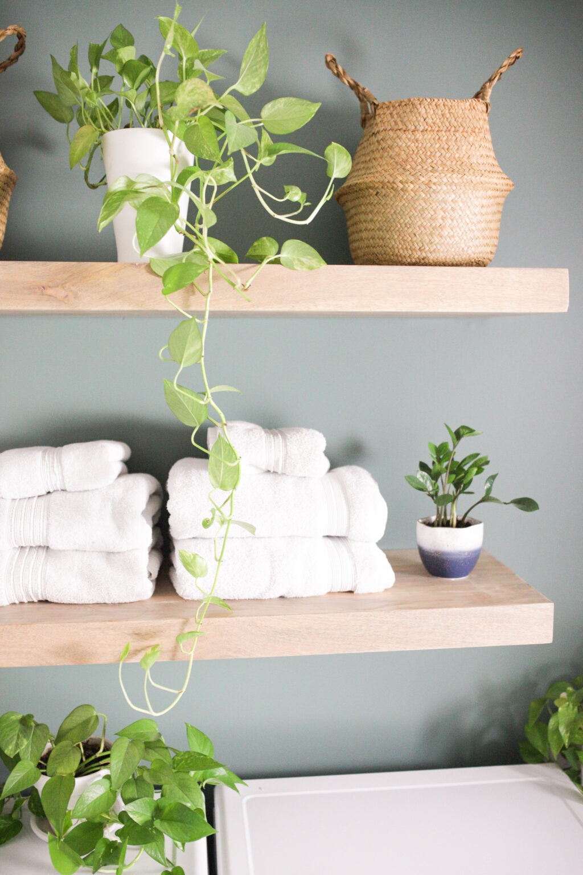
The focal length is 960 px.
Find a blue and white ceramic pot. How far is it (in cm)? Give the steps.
Location: (449, 548)
Endpoints: (417, 546), (481, 548)
Apparent size = √((481 − 417)² + (548 − 546)²) = 64 px
Real size ≈ 10.1 cm
Depth = focal length × real size / apparent size = 960 × 10.1 / 64 = 151.5 cm
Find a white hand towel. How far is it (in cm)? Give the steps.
Location: (284, 568)
Endpoints: (171, 569), (391, 568)
Apparent size = √((391 − 171)² + (569 − 568)²) = 220 px
Real size ≈ 32.8 cm
Depth = focal length × real size / apparent size = 960 × 32.8 / 220 = 143.1 cm
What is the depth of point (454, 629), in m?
1.398
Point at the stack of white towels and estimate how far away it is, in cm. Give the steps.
Location: (283, 520)
Endpoints: (168, 502), (381, 535)
Apparent size = √((381 − 168)² + (535 − 502)²) = 216 px
Real size ≈ 32.5 cm
Depth = focal length × real size / apparent size = 960 × 32.5 / 216 = 144.4 cm
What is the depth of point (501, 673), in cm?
176.5
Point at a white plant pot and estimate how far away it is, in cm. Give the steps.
Location: (135, 163)
Endpoints: (138, 128), (147, 259)
Apparent size = √((147 − 138)² + (259 − 128)²) = 131 px
Real size ≈ 18.3 cm
Depth = focal length × real size / apparent size = 960 × 18.3 / 131 = 134.1 cm
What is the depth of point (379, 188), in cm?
140.4
